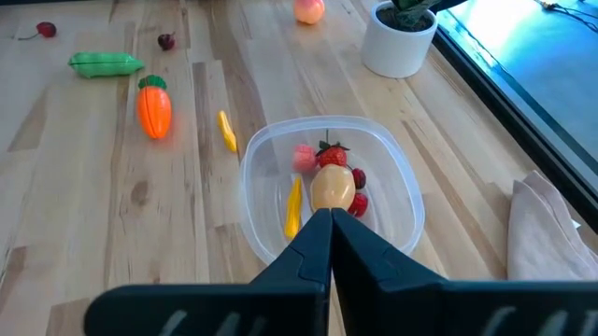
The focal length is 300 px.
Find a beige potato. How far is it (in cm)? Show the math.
Position in the image: (333, 185)
Edges: (310, 188), (354, 188)
Size in pixels = 354 − 310 = 44 px
True size ≈ 4.5 cm
Distance = focal length × true size / size in pixels = 300 × 4.5 / 44 = 30.7 cm
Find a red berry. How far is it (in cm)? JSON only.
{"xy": [358, 173], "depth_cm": 33.6}
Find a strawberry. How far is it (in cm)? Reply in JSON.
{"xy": [358, 208], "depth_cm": 31.8}
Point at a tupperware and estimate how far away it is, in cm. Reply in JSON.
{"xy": [393, 217], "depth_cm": 33.7}
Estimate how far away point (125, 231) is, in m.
0.30
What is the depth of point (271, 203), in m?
0.33
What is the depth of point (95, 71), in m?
0.42
